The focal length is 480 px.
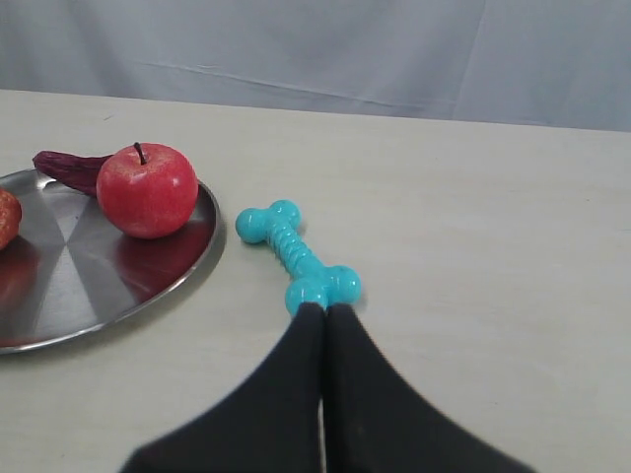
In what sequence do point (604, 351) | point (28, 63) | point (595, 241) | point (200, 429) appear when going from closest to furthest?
point (200, 429), point (604, 351), point (595, 241), point (28, 63)

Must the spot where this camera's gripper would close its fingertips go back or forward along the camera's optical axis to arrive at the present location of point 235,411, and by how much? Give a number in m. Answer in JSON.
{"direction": "back", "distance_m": 0.051}

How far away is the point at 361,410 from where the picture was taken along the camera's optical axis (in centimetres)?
7.1

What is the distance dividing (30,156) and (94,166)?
152 mm

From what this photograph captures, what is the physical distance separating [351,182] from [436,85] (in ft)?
1.934

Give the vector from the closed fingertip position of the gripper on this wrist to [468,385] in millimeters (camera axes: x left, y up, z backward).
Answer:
(-100, -78, -203)

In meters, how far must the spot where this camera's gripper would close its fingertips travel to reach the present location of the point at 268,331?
0.247

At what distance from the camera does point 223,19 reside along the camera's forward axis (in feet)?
3.319

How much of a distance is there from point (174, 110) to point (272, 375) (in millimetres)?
677

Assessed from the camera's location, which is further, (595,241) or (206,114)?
(206,114)

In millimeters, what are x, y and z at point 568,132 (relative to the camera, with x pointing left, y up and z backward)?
(-342, 114, -660)

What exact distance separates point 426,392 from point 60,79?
3.634ft

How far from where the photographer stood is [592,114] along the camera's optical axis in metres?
1.019

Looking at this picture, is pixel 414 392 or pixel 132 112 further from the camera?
pixel 132 112

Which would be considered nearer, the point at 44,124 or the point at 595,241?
the point at 595,241

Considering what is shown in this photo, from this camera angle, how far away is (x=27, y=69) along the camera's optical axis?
3.571ft

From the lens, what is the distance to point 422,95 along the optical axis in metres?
1.049

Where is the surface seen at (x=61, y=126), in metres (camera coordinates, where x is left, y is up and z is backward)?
(0.336, 0.121, -0.653)

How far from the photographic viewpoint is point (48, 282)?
0.394m

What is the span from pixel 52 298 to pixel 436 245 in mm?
324

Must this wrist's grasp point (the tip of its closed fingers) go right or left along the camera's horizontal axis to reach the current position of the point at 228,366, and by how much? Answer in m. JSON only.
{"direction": "left", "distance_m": 0.060}

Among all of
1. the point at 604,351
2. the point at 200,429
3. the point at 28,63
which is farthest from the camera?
the point at 28,63

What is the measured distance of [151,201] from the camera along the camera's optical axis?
0.401 metres

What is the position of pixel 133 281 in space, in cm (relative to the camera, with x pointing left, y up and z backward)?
(14.6, -5.2, -39.4)

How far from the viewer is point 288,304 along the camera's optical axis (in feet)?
1.164

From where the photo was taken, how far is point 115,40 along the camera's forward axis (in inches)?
41.42

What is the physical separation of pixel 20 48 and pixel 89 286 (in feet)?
3.003
